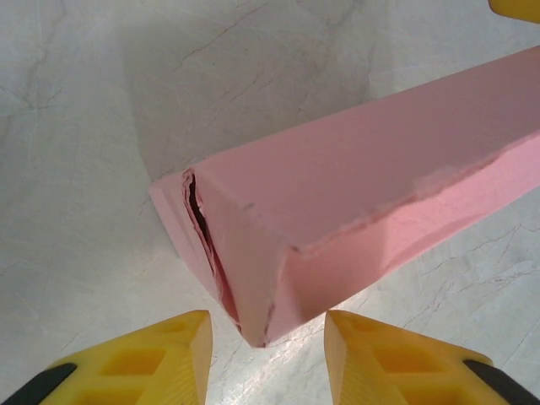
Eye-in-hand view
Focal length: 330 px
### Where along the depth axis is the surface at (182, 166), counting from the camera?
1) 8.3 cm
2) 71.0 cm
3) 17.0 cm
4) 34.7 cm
3) 17.0 cm

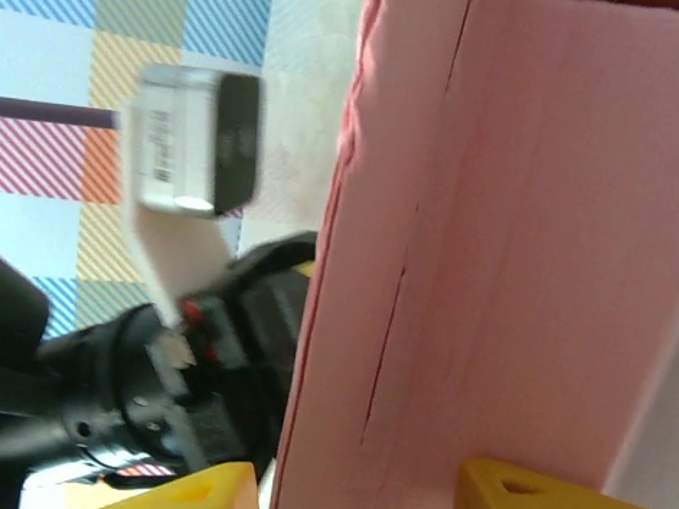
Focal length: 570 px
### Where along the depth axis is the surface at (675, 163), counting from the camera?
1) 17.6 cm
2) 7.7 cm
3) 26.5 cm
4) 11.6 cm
2) 7.7 cm

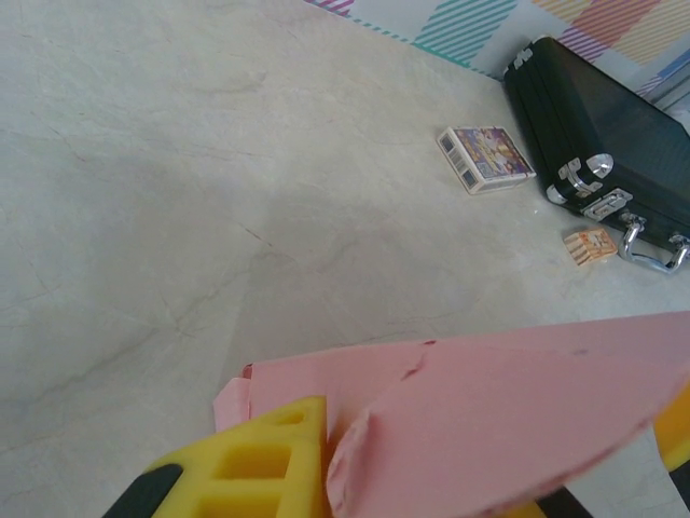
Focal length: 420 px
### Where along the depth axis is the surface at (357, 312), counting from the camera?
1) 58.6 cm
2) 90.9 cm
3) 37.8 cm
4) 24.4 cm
4) 24.4 cm

